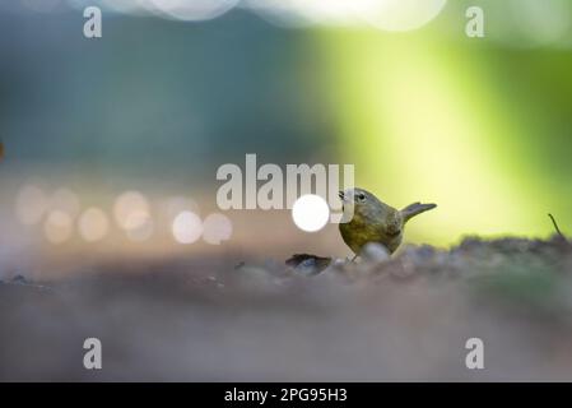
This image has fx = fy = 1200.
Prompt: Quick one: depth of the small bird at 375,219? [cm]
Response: Around 132.2 cm

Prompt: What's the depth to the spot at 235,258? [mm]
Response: Around 1295 mm

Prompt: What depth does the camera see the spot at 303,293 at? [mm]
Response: Around 1230 mm

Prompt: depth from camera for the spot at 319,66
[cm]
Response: Around 137.1 cm

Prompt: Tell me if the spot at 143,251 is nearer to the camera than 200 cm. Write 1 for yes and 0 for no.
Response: 1

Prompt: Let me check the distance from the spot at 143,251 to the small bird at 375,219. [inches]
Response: Around 10.0 in

